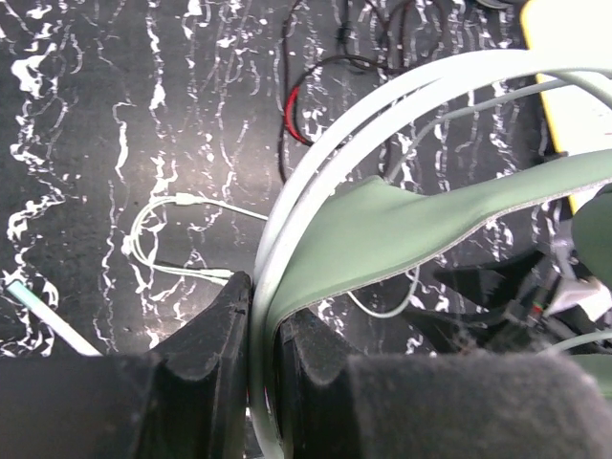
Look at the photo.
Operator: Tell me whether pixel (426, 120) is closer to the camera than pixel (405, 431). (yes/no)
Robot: no
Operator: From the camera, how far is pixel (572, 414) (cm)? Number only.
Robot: 3.3
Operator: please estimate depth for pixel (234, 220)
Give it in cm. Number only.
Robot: 47.1
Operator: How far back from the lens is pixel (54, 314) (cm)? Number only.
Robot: 39.3
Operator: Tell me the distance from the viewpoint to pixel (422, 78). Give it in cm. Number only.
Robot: 10.9
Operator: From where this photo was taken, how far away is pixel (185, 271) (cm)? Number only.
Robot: 44.7
